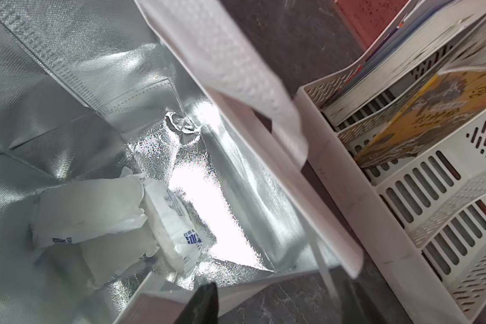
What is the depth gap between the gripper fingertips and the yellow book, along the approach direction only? The approach depth from the fingertips to the yellow book is about 246 millimeters.
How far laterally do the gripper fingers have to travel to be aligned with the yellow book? The off-center distance of the yellow book from the gripper centerline is 205 millimeters to the right.
